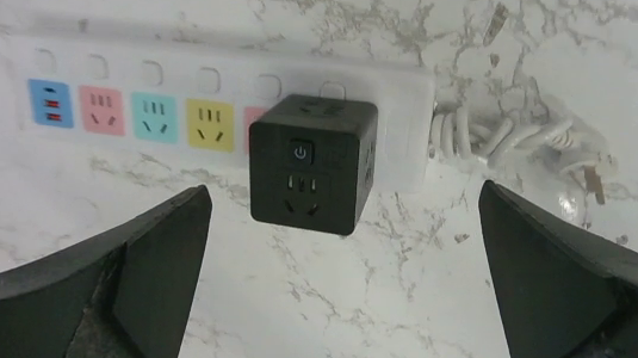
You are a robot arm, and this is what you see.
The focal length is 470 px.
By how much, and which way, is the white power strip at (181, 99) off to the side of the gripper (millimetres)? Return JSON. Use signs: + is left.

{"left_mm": 110}

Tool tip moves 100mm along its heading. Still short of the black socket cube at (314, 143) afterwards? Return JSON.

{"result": false}

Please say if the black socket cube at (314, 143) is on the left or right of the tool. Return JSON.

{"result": "left"}

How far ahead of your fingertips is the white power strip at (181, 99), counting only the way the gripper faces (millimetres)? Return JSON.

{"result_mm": 137}

